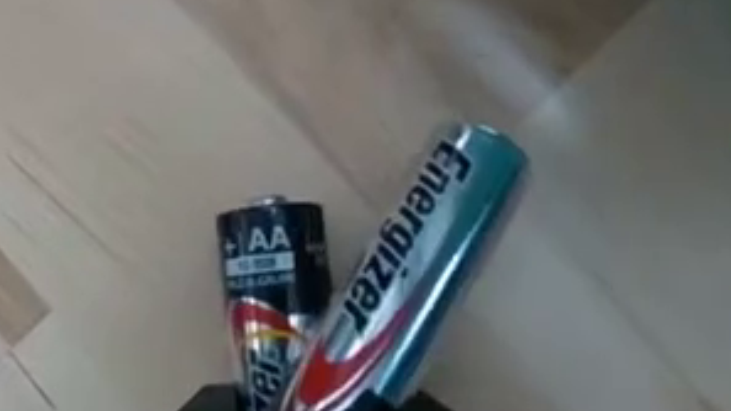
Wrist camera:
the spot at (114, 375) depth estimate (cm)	10.5
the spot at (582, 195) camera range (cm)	10.6
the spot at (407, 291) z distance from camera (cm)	9.1
